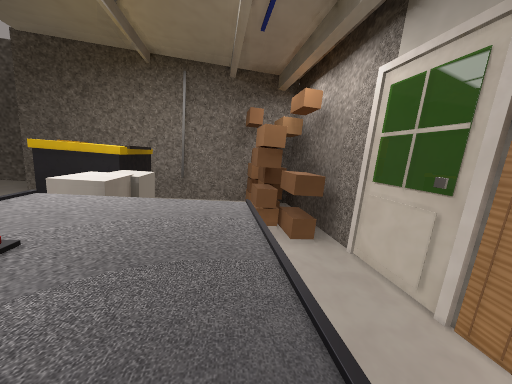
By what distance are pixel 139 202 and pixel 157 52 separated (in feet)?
14.317

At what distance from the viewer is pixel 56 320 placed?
0.976 feet

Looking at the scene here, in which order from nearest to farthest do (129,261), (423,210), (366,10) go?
(129,261)
(423,210)
(366,10)

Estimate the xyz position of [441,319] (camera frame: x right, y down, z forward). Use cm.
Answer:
(139.3, 95.7, 150.1)

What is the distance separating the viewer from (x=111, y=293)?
0.361 meters

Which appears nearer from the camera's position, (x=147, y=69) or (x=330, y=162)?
(x=330, y=162)

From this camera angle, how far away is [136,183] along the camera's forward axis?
156.5cm

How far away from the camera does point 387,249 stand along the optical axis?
6.609ft

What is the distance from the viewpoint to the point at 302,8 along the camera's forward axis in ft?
8.163

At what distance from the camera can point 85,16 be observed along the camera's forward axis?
3.032 m

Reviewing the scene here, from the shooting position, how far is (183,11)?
107.56 inches

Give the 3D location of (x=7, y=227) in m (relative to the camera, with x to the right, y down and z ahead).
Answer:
(-0.721, 0.103, 0.580)

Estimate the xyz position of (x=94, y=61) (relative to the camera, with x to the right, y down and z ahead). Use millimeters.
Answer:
(-3137, -2535, 3885)

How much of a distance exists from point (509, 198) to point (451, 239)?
430mm

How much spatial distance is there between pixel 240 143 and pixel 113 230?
13.915 ft

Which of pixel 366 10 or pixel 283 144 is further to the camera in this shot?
pixel 283 144

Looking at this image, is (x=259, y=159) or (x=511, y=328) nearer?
(x=511, y=328)

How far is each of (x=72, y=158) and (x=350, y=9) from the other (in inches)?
133.17

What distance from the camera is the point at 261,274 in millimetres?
460

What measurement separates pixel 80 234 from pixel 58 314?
343mm

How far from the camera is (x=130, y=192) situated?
5.134 feet

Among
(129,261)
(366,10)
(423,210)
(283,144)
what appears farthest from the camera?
(283,144)

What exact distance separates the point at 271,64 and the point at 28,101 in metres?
4.742
